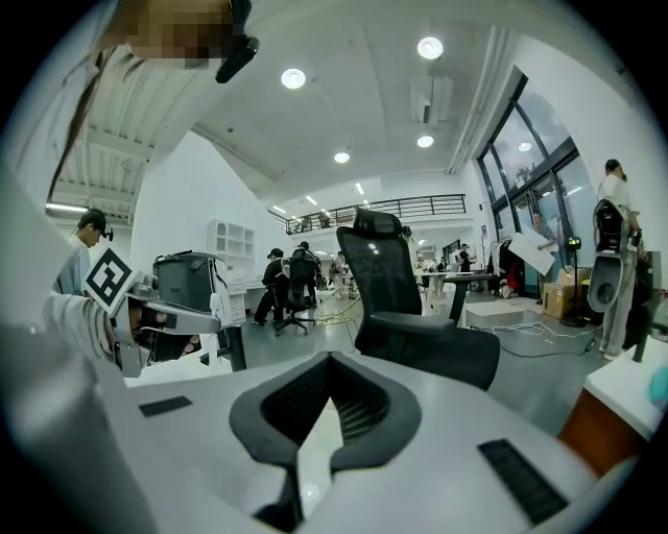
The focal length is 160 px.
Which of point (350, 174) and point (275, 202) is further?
point (275, 202)

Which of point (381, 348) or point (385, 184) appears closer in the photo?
point (381, 348)

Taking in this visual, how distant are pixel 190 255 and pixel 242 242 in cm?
192.9

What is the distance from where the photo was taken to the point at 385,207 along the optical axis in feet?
17.430

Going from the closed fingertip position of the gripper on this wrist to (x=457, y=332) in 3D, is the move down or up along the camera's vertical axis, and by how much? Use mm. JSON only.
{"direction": "down", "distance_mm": 225}

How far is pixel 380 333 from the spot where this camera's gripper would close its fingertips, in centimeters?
63.3

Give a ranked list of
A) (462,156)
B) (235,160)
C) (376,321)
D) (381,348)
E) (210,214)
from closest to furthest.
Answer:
(376,321)
(381,348)
(210,214)
(462,156)
(235,160)

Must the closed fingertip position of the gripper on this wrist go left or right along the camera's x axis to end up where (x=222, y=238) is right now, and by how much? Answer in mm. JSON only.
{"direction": "left", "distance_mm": 1993}

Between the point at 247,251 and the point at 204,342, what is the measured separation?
311.7 centimetres

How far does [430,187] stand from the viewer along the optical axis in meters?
4.725

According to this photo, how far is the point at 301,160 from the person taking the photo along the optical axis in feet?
16.361

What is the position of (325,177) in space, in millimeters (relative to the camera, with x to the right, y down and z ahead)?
(-335, -3711, 5619)

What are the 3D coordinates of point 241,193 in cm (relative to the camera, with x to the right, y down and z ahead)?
(-201.3, -173.4, 295.6)

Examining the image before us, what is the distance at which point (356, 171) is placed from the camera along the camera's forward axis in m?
5.286

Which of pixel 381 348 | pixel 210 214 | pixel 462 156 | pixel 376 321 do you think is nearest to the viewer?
pixel 376 321

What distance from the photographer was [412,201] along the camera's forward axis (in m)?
4.946

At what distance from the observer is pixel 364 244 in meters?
0.781

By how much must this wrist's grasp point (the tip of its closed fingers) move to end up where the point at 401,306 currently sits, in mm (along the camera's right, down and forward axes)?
(344, 115, 638)

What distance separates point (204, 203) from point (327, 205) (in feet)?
16.223

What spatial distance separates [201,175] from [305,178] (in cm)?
435.9

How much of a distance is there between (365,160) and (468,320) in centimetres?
565.5

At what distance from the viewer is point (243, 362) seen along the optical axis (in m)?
0.345

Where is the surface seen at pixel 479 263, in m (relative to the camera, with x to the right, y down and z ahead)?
(4.324, -0.276, 3.695)

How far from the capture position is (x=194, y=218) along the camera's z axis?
6.651 ft

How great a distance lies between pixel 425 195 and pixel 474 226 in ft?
6.515

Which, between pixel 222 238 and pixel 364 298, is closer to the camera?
pixel 364 298

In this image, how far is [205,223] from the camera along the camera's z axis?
2214mm
